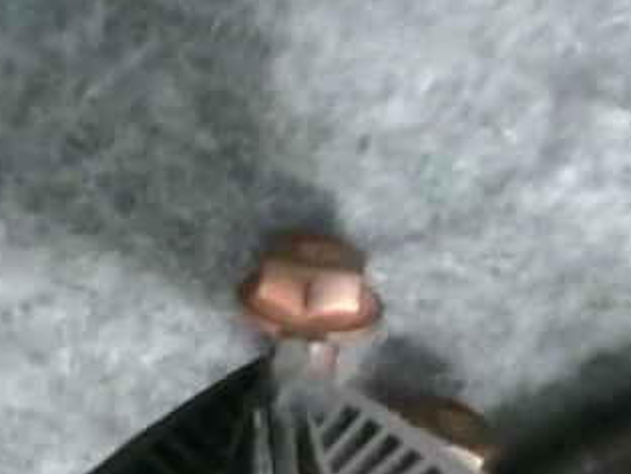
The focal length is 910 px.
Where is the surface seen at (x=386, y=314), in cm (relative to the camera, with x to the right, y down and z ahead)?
(1.1, 1.2, 13.5)

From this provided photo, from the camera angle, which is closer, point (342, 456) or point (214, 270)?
point (342, 456)

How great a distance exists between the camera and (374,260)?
0.133m

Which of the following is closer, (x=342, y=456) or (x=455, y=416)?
(x=342, y=456)

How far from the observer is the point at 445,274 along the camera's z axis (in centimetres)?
13.4

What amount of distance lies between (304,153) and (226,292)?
0.024 meters

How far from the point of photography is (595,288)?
0.448ft

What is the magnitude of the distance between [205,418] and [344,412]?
18mm

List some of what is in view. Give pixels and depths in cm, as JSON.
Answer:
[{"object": "sleeve", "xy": [615, 462], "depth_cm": 13.3}]

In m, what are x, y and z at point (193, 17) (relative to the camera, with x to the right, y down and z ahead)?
(-0.016, -0.029, 0.122)

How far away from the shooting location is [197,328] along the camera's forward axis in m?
0.134

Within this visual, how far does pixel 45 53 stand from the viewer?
12.2 cm

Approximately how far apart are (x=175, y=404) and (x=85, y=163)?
0.039m

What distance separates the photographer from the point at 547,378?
5.51 inches

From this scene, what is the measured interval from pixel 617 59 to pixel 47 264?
86 millimetres

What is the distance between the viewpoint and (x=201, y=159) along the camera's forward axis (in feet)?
0.417

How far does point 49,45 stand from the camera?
4.79 inches
